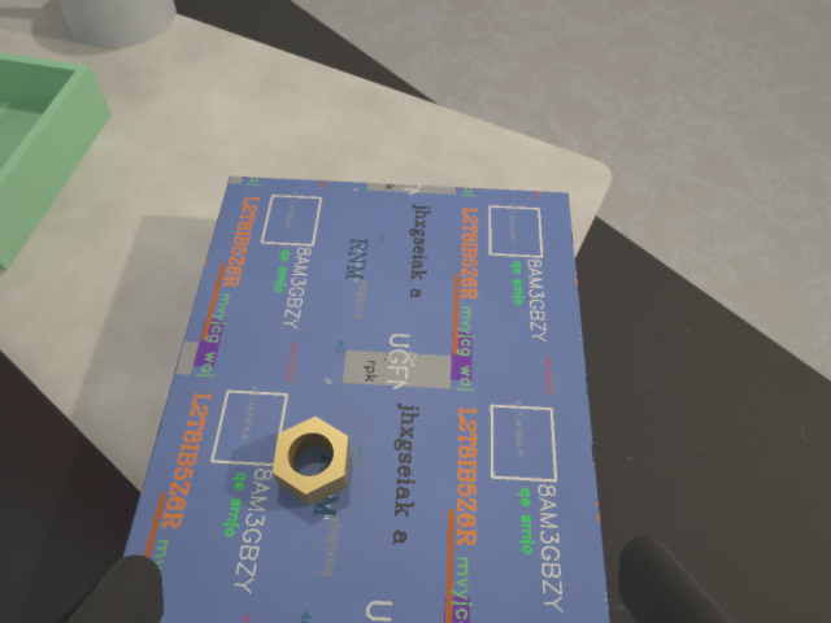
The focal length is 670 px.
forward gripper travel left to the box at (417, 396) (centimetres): 13
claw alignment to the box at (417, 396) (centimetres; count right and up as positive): 1, 1
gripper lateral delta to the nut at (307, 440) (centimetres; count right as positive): -3
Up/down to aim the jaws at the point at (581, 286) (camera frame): up
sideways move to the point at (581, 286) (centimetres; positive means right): 10
